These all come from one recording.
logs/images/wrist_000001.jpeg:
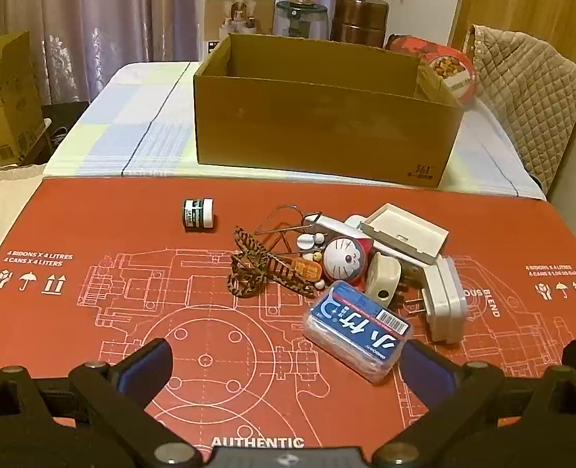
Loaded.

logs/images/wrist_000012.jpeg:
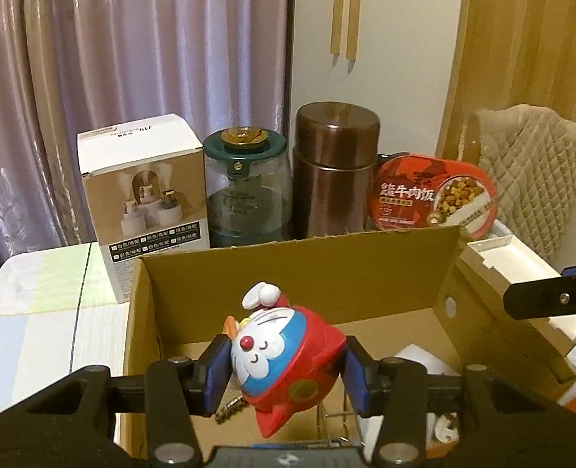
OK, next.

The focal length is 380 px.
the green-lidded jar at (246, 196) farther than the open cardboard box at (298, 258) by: 8.5 centimeters
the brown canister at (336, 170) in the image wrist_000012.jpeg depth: 46.7 centimeters
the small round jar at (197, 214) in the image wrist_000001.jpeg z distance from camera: 39.9 centimeters
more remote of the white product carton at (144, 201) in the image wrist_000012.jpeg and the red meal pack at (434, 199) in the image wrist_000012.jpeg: the red meal pack
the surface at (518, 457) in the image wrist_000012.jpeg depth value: 5.0 centimeters
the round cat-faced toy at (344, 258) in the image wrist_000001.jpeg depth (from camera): 34.5 centimeters
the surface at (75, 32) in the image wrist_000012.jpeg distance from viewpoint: 94.1 centimeters
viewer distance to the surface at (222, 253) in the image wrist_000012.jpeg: 33.7 centimeters
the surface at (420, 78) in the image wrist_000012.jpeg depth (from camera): 65.0 centimeters
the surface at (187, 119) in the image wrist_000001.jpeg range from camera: 59.4 centimeters
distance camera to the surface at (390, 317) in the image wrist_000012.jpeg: 44.3 centimeters
